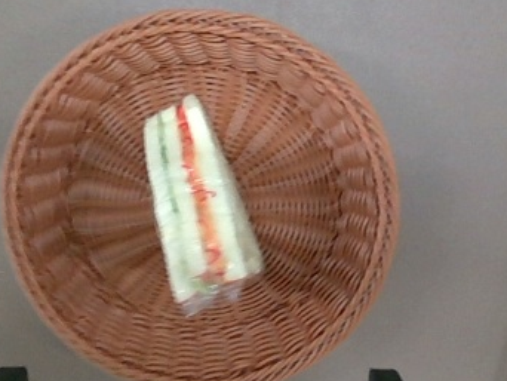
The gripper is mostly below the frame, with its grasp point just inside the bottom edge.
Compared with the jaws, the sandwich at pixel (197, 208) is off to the left.
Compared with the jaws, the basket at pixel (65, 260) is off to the left.
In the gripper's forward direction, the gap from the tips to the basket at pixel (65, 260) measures 30 cm.
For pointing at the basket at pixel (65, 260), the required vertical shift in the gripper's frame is down.
